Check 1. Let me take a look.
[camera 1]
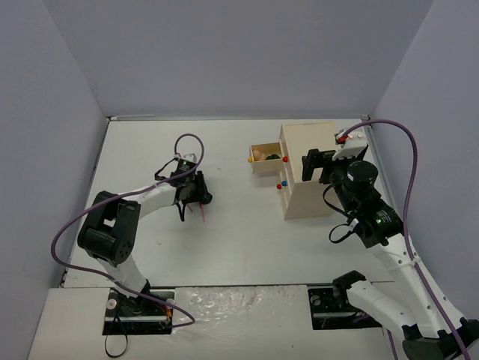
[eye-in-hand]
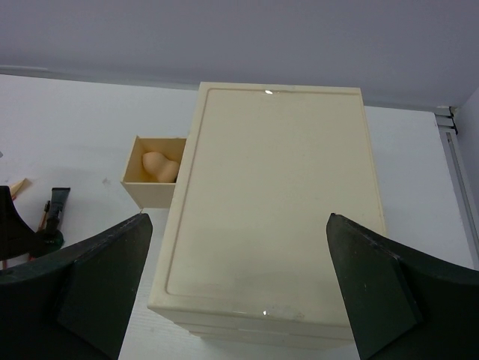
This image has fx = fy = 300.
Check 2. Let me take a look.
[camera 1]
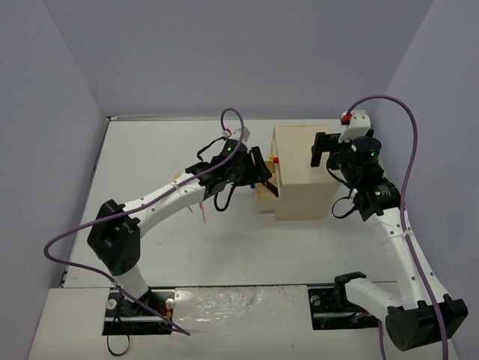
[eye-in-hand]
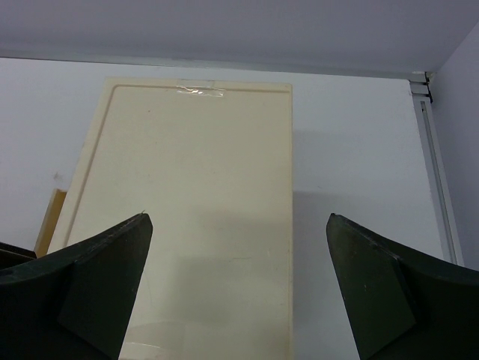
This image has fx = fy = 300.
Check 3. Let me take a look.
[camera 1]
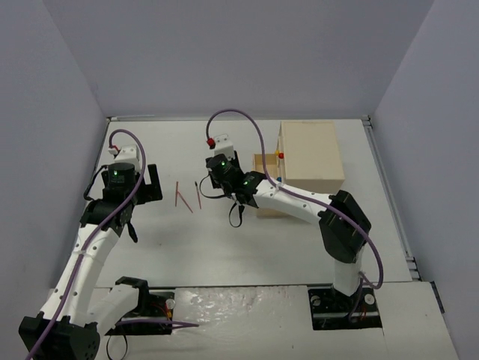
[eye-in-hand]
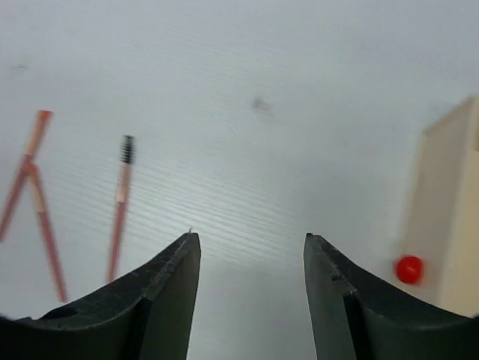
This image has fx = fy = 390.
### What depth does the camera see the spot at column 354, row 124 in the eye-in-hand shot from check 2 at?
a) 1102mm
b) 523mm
b

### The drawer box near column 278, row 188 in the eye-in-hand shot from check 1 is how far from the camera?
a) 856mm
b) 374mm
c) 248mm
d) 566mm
c

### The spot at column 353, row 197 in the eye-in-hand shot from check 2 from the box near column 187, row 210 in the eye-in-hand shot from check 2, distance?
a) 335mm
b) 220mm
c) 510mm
a

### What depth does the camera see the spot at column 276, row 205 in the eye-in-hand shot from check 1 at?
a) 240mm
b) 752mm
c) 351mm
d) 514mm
a

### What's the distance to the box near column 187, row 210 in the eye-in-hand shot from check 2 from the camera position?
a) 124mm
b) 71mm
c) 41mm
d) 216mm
d

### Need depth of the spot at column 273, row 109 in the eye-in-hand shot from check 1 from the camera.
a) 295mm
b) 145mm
a

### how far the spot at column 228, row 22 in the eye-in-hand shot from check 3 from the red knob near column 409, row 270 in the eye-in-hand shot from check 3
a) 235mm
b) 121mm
a

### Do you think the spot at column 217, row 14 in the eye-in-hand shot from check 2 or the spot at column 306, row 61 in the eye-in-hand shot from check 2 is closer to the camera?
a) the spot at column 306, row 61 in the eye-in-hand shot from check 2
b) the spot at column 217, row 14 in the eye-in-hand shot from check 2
b

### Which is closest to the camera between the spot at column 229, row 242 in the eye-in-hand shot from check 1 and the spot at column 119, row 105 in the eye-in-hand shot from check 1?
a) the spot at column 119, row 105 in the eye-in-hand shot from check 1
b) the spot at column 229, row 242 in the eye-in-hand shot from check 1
b

